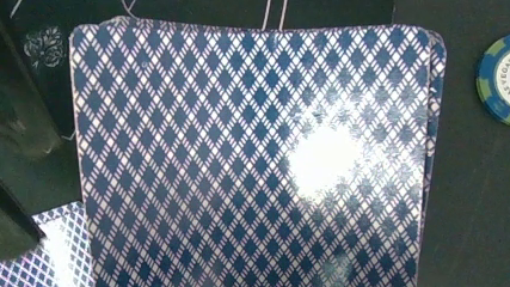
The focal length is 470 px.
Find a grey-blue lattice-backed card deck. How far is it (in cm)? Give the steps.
Location: (257, 164)
Opposite edges: (91, 234), (419, 244)
Span in the image = √((419 - 91)² + (244 - 234)²) = 328 px
Actual span ≈ 5.2 cm
Depth = focal length × actual span / span in the image = 470 × 5.2 / 328 = 7.5 cm
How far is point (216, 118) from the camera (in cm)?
7.2
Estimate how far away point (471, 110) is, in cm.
19.4
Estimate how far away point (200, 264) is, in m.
0.076
